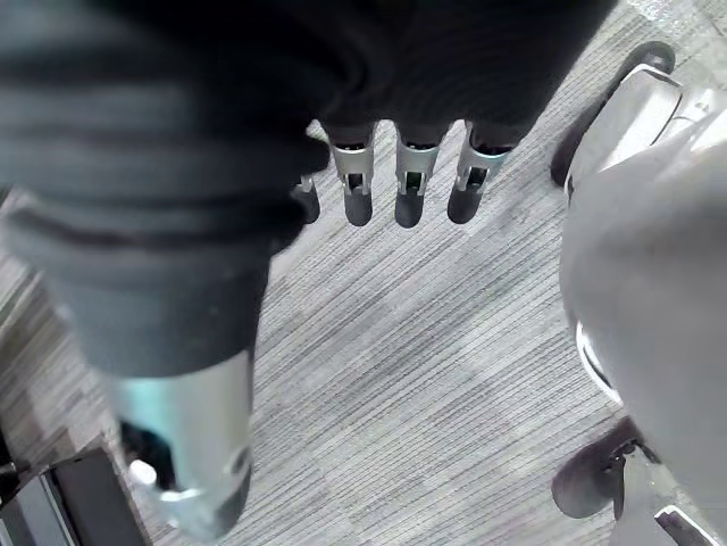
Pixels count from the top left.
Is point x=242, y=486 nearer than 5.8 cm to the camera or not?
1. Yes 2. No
2
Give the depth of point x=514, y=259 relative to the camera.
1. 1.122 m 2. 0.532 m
2
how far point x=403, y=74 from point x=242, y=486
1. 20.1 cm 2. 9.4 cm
2
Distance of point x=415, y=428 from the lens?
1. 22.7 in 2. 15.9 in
1
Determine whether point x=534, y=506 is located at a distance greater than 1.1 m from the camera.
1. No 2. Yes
1
